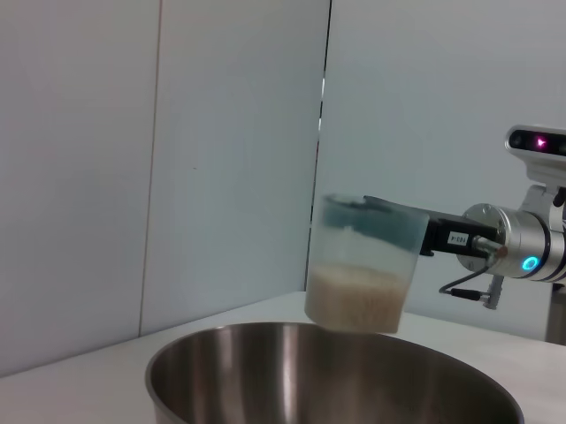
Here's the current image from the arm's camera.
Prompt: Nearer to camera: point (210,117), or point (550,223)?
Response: Point (550,223).

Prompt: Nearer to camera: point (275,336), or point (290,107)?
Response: Point (275,336).

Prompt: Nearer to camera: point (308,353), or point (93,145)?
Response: Point (308,353).

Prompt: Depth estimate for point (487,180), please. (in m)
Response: Approximately 0.867 meters.

